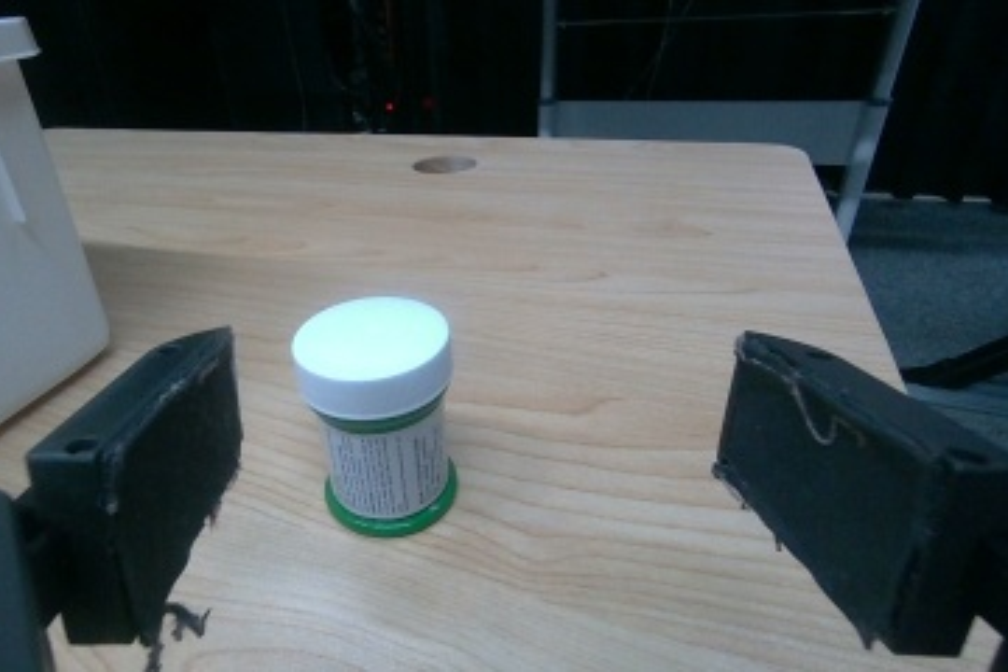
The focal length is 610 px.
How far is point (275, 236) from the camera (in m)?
0.368
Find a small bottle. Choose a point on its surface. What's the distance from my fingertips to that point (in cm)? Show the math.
Where the fingertips would meet: pixel (467, 371), depth ≈ 11.2 cm
Small bottle: pixel (373, 354), depth ≈ 14.9 cm
Forward = object depth - fingertip depth = 14.9 - 11.2 = 3.7 cm
Right of the fingertips ≈ -2.0 cm
Down from the fingertips ≈ -0.2 cm
Total distance = √(forward² + right² + down²) = √(3.7² + (-2.0)² + (-0.2)²) = 4.2 cm
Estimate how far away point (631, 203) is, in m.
0.375
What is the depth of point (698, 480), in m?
0.178
